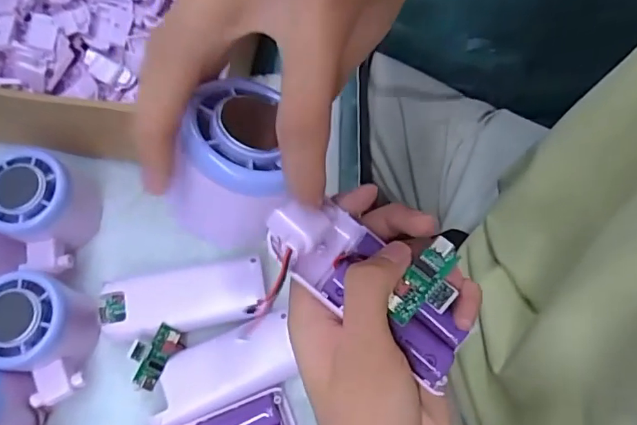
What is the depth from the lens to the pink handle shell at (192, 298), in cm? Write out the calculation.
Edge pixels: (98, 316), (265, 286)
Real span across the line of sight ≈ 11.2 cm
Span in the image = √((265 - 98)² + (316 - 286)²) = 170 px
Focal length ≈ 510 px
Depth = focal length × real span / span in the image = 510 × 11.2 / 170 = 33.6 cm
